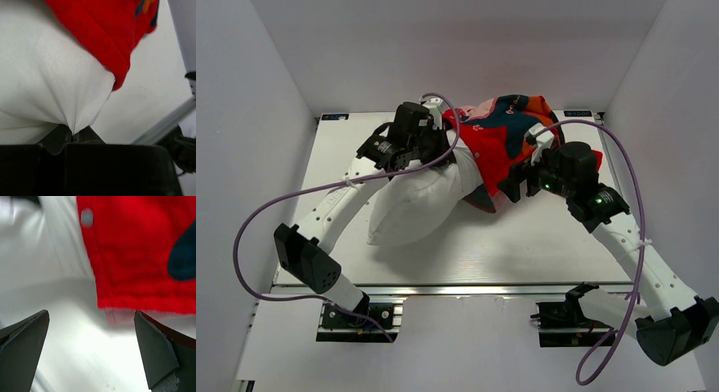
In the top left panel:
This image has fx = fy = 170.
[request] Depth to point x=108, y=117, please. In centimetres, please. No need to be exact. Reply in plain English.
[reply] The z-distance from the camera to point x=108, y=117 is 49 centimetres.
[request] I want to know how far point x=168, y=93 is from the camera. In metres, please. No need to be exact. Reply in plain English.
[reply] The camera is separated from point x=168, y=93 by 0.62 metres.
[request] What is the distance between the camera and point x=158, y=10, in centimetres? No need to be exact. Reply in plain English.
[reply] In camera coordinates, point x=158, y=10 has a depth of 58 centimetres.
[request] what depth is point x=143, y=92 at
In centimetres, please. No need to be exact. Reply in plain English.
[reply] Measured from the camera, point x=143, y=92 is 55 centimetres away.
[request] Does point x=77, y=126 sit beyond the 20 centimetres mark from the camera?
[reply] no
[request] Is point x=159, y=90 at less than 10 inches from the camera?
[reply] no
